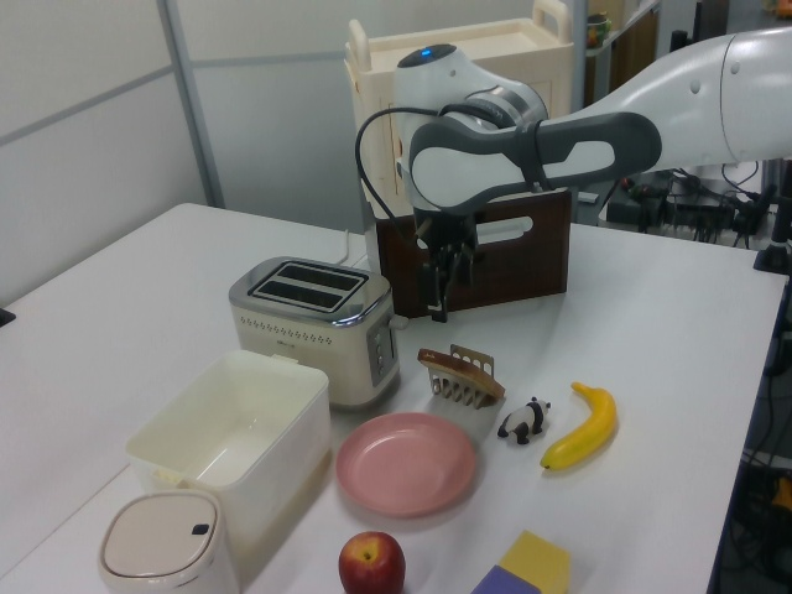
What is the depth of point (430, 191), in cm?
77.3
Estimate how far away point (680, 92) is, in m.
0.641
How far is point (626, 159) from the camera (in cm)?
66.4
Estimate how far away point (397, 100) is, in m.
0.853
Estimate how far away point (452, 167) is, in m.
0.744
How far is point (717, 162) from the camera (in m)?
0.673
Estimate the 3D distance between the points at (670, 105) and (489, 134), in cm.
16.7
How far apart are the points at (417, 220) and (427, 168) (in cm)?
19.6
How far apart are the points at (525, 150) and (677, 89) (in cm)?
14.0
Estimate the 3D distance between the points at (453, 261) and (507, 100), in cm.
24.5
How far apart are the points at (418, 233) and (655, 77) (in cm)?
38.0
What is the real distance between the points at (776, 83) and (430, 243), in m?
0.453
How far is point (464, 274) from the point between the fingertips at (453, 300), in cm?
4.6
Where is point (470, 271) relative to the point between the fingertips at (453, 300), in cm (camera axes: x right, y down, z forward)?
2.5, -4.0, 1.4
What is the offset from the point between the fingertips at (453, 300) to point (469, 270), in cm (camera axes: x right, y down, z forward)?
2.4, -4.2, 1.3
